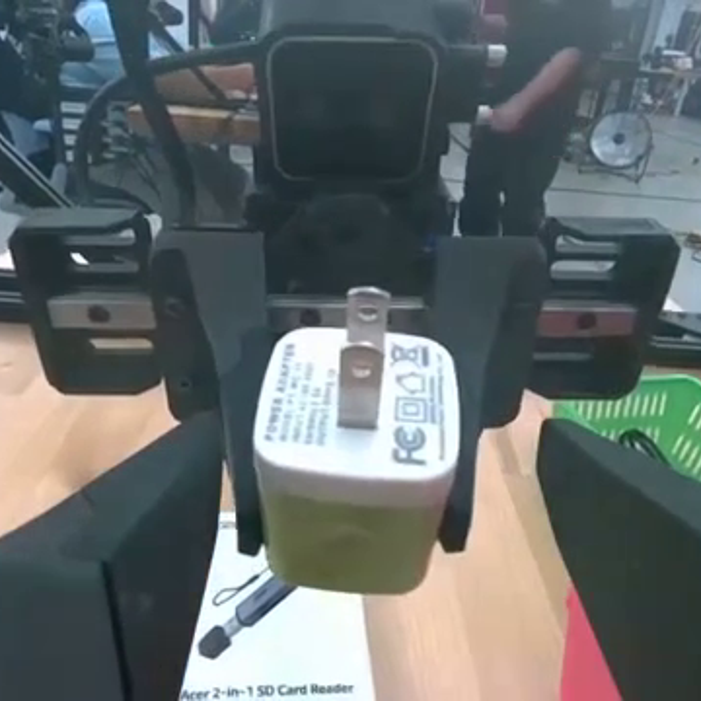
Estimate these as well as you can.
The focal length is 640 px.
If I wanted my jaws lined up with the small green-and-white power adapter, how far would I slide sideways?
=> left: 8 millimeters
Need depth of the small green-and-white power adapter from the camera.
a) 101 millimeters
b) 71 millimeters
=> a)
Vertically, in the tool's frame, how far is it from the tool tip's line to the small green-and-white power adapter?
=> up: 9 millimeters
